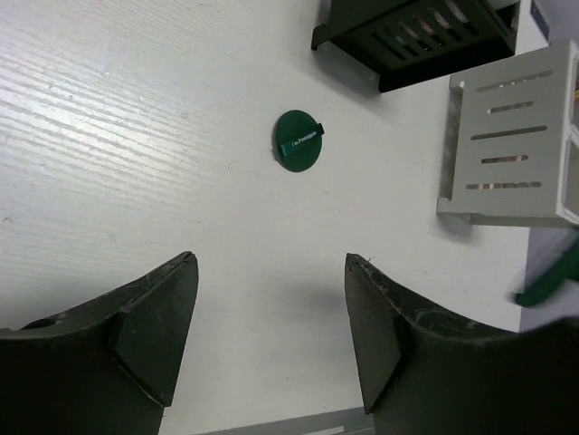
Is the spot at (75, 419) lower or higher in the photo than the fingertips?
lower
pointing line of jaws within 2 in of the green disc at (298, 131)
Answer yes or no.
no
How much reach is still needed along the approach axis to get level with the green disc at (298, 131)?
17.0 cm
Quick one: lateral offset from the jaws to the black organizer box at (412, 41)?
right 11.5 cm
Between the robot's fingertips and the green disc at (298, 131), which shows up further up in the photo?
the green disc at (298, 131)
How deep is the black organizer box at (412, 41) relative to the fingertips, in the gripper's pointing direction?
22.9 cm
